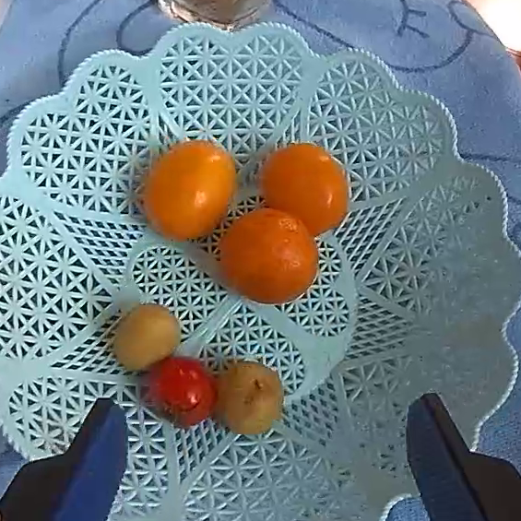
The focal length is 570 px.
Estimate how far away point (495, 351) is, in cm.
20.6
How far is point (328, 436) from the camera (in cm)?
21.9
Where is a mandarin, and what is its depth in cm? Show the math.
Position in the image: (269, 253)
Edge pixels: (218, 256), (318, 256)
Size in the image = 318 − 218 = 100 px
Real size ≈ 4.0 cm
Depth = focal length × real size ÷ size in the image = 570 × 4.0 ÷ 100 = 22.8 cm
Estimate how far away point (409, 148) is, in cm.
25.0
